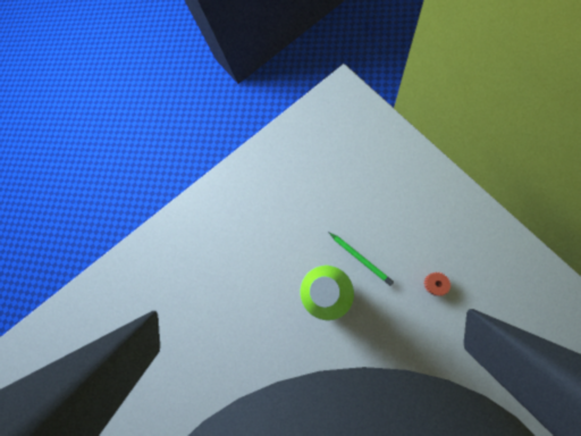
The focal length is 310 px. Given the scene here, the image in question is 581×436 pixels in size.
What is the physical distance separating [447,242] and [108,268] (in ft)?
1.91

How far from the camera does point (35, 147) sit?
1.57 meters

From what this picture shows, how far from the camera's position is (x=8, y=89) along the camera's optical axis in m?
1.70

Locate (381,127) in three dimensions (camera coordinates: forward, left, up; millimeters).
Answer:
(542, -160, 158)

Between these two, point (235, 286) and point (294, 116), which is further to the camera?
point (294, 116)

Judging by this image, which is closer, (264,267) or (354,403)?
(354,403)

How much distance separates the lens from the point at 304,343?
0.47m

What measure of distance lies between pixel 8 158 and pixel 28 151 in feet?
0.39

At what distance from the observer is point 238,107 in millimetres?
1435

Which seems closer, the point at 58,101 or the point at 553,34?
the point at 553,34

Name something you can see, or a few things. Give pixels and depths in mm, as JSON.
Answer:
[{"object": "bottle", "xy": [327, 293], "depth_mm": 311}, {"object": "pen", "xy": [362, 259], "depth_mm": 482}, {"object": "gear", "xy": [441, 282], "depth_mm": 450}]

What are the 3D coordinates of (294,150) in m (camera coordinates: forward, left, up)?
(0.557, -0.007, 0.122)

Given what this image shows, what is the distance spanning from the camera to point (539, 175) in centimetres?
66.9

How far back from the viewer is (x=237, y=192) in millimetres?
555

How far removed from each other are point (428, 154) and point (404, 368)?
337 millimetres

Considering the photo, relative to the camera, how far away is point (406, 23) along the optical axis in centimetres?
140.5

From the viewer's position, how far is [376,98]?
21.96 inches

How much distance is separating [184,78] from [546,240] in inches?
62.08
